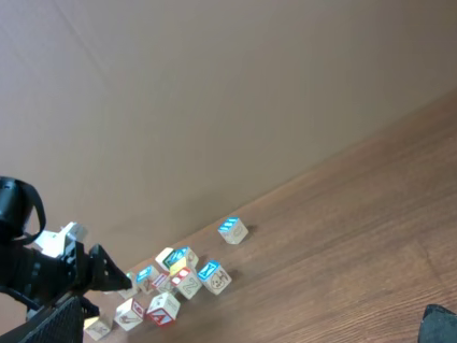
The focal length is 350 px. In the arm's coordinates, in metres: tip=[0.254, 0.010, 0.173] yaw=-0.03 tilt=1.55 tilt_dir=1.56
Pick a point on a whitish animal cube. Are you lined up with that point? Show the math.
Whitish animal cube: at (162, 311)
Going straight down, the gripper lands: below the picture
Error right in the picture: about -0.245 m
Error up in the picture: about 0.279 m
Picture right, in the arm's axes = (cos(yaw), sin(yaw)) = (cos(-0.03), sin(-0.03)) = (1.000, -0.030)
Picture up, in the arm's axes = (-sin(yaw), cos(yaw)) = (0.030, 1.000)
Move = error right * picture right + error up * picture up = -0.245 * (1.000, -0.030) + 0.279 * (0.030, 1.000) = (-0.237, 0.286) m
Goal = tip + move = (0.254, 0.010) + (-0.237, 0.286) = (0.017, 0.296) m
Length of the move = sqrt((-0.237)^2 + 0.286^2) = 0.371 m
Lined up (within 0.02 m)? 0.371 >= 0.02, so no
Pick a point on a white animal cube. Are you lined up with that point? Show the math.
White animal cube: at (215, 279)
Going straight down, the gripper lands: below the picture
Error right in the picture: about -0.164 m
Error up in the picture: about 0.295 m
Picture right, in the arm's axes = (cos(yaw), sin(yaw)) = (cos(-0.03), sin(-0.03)) = (1.000, -0.030)
Picture up, in the arm's axes = (-sin(yaw), cos(yaw)) = (0.030, 1.000)
Move = error right * picture right + error up * picture up = -0.164 * (1.000, -0.030) + 0.295 * (0.030, 1.000) = (-0.155, 0.300) m
Goal = tip + move = (0.254, 0.010) + (-0.155, 0.300) = (0.099, 0.310) m
Length of the move = sqrt((-0.155)^2 + 0.300^2) = 0.338 m
Lined up (within 0.02 m)? 0.338 >= 0.02, so no
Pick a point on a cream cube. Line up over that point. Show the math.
Cream cube: at (184, 277)
Going straight down, the gripper lands: below the picture
Error right in the picture: about -0.212 m
Error up in the picture: about 0.317 m
Picture right, in the arm's axes = (cos(yaw), sin(yaw)) = (cos(-0.03), sin(-0.03)) = (1.000, -0.030)
Picture up, in the arm's axes = (-sin(yaw), cos(yaw)) = (0.030, 1.000)
Move = error right * picture right + error up * picture up = -0.212 * (1.000, -0.030) + 0.317 * (0.030, 1.000) = (-0.202, 0.323) m
Goal = tip + move = (0.254, 0.010) + (-0.202, 0.323) = (0.052, 0.333) m
Length of the move = sqrt((-0.202)^2 + 0.323^2) = 0.381 m
Lined up already (within 0.02 m)? 0.381 >= 0.02, so no
